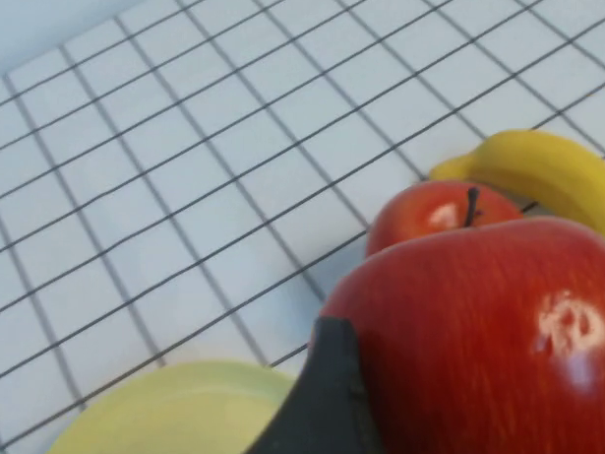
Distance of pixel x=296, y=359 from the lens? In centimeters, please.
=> Approximately 32.8 cm.
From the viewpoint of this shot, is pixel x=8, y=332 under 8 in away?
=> No.
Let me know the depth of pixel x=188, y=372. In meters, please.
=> About 0.324 m.
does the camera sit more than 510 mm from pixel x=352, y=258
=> No.
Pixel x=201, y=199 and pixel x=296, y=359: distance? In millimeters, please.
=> I'd say 132 mm.
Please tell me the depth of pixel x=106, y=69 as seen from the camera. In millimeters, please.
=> I'd say 470 mm.
